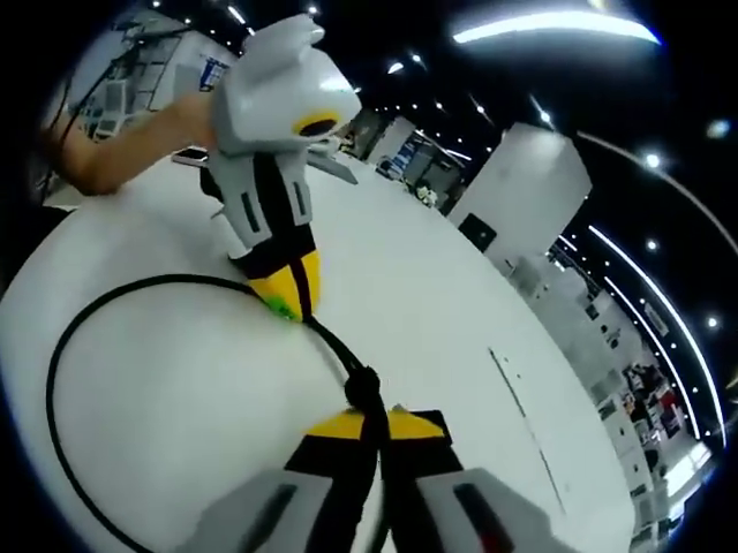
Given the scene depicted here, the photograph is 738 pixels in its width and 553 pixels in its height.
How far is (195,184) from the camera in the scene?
24.6 cm

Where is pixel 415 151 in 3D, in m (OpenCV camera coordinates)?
(1.087, -3.544, 5.313)

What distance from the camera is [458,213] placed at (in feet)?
10.251

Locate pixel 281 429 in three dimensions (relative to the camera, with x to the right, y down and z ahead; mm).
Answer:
(-51, 77, 114)

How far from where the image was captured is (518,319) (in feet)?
1.842

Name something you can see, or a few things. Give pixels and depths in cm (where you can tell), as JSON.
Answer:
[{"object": "strip", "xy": [507, 378], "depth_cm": 28.6}, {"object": "cable", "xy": [61, 345]}]

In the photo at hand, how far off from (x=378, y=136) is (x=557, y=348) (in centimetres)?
621.8

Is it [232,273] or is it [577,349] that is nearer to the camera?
[232,273]

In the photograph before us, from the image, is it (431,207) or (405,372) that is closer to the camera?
(405,372)

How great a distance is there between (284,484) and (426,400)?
163 mm

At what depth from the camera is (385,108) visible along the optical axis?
477.9 cm

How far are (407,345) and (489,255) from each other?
2.856 metres

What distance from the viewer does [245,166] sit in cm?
11.8

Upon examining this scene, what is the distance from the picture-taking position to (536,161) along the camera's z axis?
2135 millimetres

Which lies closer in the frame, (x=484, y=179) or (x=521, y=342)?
(x=521, y=342)

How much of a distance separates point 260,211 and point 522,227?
305.2cm

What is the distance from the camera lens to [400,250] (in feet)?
1.441

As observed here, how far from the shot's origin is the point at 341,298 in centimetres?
23.7
